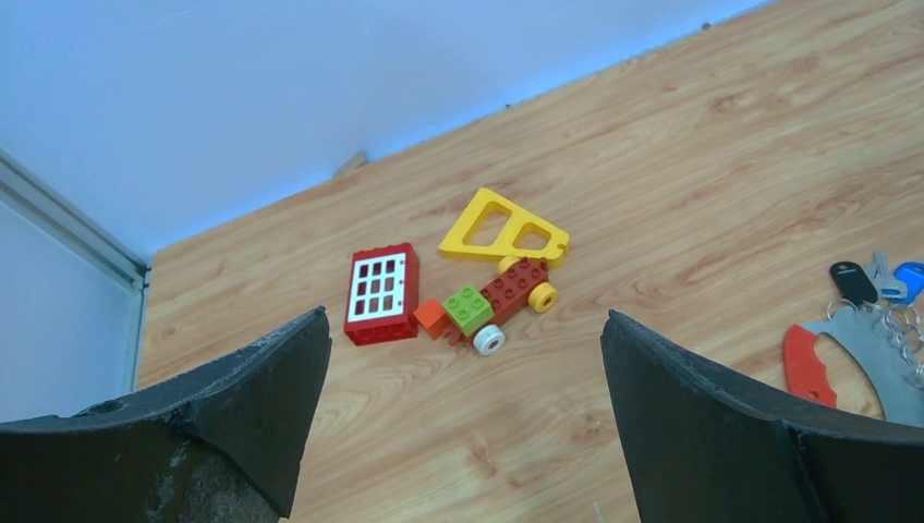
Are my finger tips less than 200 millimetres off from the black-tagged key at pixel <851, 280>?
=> no
